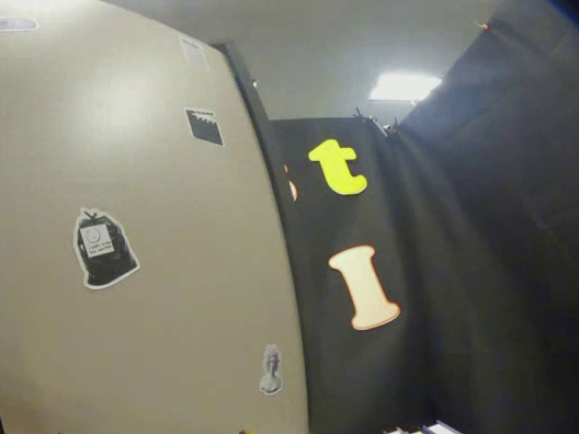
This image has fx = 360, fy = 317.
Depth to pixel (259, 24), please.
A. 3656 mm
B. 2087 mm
B.
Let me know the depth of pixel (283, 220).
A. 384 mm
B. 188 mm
A.
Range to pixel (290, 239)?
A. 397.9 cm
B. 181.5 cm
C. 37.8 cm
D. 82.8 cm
C.
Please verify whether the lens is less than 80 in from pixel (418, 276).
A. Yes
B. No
A.
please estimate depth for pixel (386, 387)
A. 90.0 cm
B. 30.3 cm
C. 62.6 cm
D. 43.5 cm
A.
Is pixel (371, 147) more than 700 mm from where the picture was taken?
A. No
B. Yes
B.
